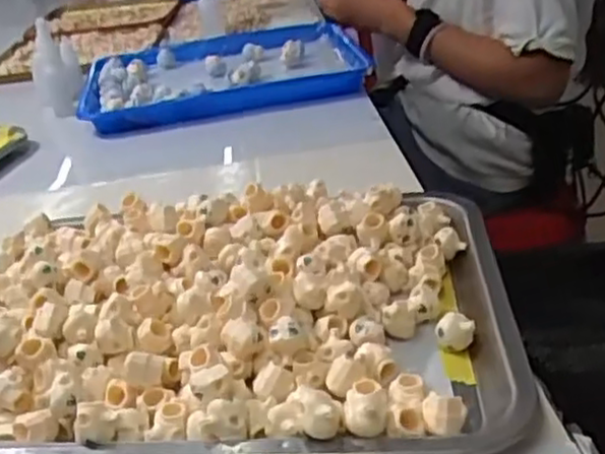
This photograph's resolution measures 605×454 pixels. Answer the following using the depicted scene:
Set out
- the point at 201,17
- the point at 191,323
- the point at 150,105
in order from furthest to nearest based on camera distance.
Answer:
the point at 201,17
the point at 150,105
the point at 191,323

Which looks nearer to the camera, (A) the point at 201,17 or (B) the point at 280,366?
(B) the point at 280,366

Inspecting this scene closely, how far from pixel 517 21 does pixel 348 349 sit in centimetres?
65.7

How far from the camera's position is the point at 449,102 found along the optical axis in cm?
106.8

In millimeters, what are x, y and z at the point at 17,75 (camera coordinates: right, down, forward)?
(-384, -204, 987)

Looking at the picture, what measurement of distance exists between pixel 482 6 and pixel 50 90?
0.558 m

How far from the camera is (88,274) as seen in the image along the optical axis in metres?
0.454

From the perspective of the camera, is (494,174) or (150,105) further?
(494,174)

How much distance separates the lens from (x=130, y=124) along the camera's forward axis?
784mm

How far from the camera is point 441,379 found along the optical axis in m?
0.393

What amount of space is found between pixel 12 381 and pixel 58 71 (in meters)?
0.557

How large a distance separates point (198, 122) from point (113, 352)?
432 millimetres

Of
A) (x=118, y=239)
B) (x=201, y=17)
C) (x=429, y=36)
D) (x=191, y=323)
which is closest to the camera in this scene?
(x=191, y=323)

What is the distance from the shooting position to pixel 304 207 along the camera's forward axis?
19.68 inches

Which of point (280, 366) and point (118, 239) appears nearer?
point (280, 366)

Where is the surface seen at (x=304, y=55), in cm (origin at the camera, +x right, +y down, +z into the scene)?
(0.2, -21.2, 91.9)

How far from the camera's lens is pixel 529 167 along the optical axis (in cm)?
109.5

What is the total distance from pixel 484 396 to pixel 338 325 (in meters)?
0.087

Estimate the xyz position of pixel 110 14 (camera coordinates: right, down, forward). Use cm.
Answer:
(-33.6, -37.1, 129.1)

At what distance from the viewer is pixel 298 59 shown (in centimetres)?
89.8

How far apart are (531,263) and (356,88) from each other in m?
0.268

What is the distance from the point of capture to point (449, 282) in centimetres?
47.1

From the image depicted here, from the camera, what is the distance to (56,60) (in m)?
0.848
